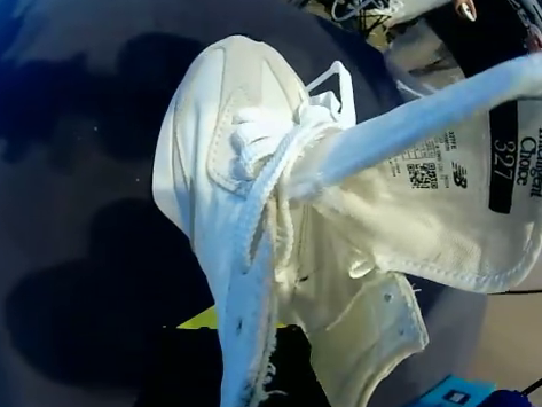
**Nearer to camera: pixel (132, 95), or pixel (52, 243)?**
pixel (52, 243)

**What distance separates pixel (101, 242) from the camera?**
roughly 151 millimetres

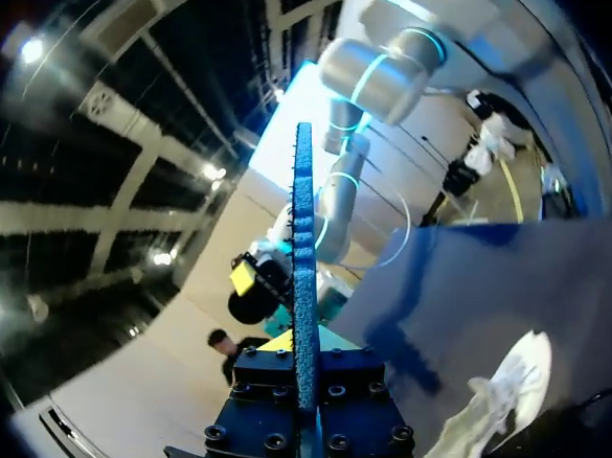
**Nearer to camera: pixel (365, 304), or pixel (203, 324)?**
pixel (365, 304)

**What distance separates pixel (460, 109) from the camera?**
roughly 1957 millimetres

